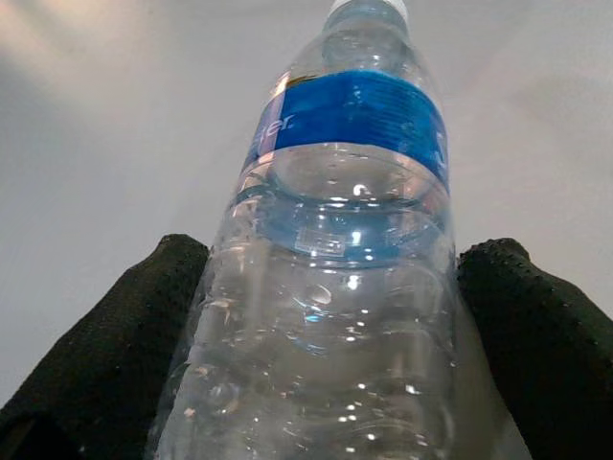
Operator: how far the spot at (346, 99) from the spot at (546, 103)
Use cm.
Robot: 7.9
Operator: ok so the spot at (546, 103) and the blue label seen at (349, 114), which one is further away from the camera in this shot
Robot: spot at (546, 103)
Operator: Say whether the spot at (378, 81) is located less than 4.3 cm from the camera that shot this. Return a boolean.
Robot: False
Operator: what is distance of the spot at (363, 141) to the camera
Use cm.
Robot: 8.5
Operator: Looking at this photo, what's the depth of the spot at (378, 28) (cm)?
Robot: 11.6
